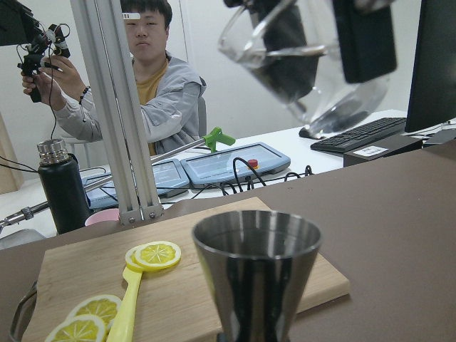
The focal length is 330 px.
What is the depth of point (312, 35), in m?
0.221
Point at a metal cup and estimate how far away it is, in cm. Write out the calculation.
Position in the image: (251, 292)
Edge pixels: (205, 276), (308, 276)
Size in the image = 308 − 205 = 103 px
True size ≈ 3.4 cm
Depth = focal length × true size ÷ size in the image = 330 × 3.4 ÷ 103 = 10.9 cm
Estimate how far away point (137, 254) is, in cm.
41.0
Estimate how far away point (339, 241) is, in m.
0.450
